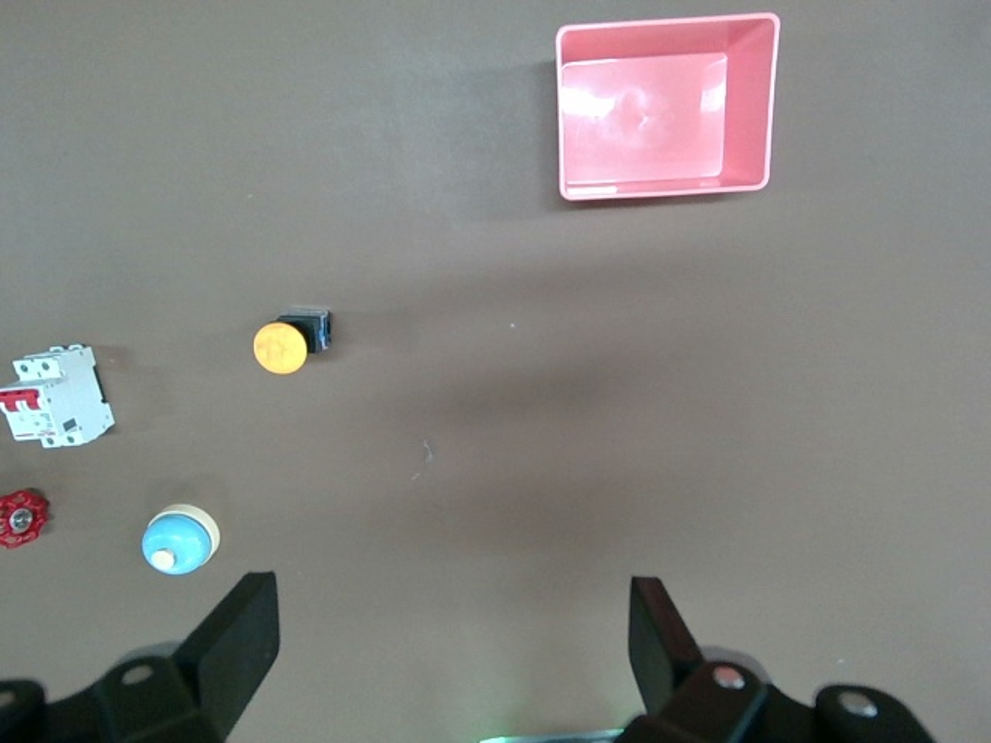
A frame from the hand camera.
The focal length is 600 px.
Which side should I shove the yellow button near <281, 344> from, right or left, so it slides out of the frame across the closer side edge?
Right.
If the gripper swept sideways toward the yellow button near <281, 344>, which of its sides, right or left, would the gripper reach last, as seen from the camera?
Left.
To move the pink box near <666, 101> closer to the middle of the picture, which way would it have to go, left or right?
Left.
